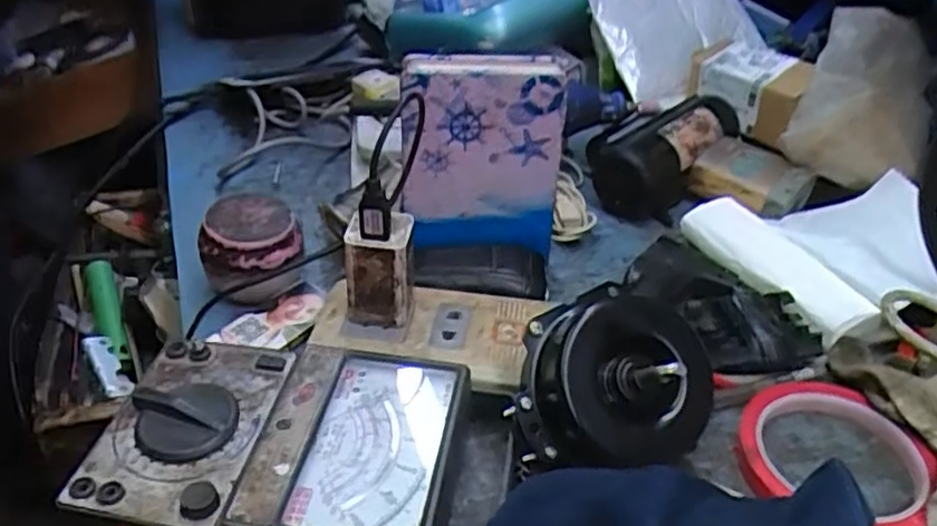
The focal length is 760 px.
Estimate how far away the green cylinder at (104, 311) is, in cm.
60.8
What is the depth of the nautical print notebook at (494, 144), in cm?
47.1
